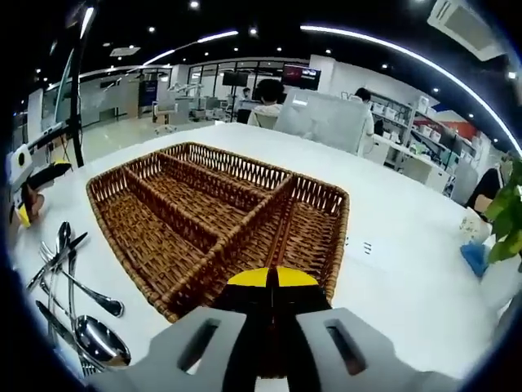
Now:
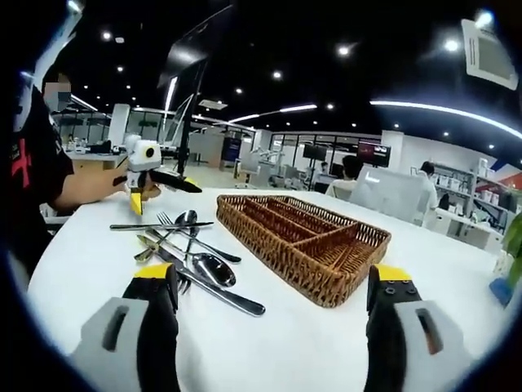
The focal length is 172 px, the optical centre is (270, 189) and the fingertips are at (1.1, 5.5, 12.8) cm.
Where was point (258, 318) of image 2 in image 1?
out of view
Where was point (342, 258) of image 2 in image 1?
[276, 254]
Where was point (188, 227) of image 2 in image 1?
[66, 255]
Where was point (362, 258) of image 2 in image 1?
[308, 242]
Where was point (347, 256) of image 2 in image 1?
[284, 245]
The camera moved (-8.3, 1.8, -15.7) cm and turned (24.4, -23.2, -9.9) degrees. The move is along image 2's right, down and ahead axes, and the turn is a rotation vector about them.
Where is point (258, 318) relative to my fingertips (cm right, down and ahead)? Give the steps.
In image 1: out of view, so can't triangulate
Depth ≈ 15.2 cm
Right of the camera ≈ -1.3 cm
Down from the camera ≈ 14.3 cm
From the fingertips = (right, down, depth) − fingertips = (-1.3, 14.3, 15.2) − (1.1, 5.5, 12.8) = (-2.4, 8.8, 2.4) cm
Between the fingers? no
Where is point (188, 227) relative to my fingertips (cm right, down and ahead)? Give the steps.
In image 1: (66, 255)
Lens distortion: significant, but it mostly cancels in the depth
Without the rotation = (66, 255) rotated by (-24.4, 23.2, 9.9) degrees = (150, 288)
Disparity in y = 288 − 227 = 61 px
Pixels from centre = 288 − 189 = 99 px
Depth = (focal length × move down − pixels from centre × move ahead) / disparity = (172 × 1.8 − 99 × (-15.7)) / 61 = (309.6 − (-1554.3)) / 61 = 1863.9 / 61 = 30.6 cm
Right of the camera ≈ -16.4 cm
Down from the camera ≈ 7.5 cm
From the fingertips = (right, down, depth) − fingertips = (-16.4, 7.5, 30.6) − (1.1, 5.5, 12.8) = (-17.5, 2.0, 17.8) cm
Between the fingers? no
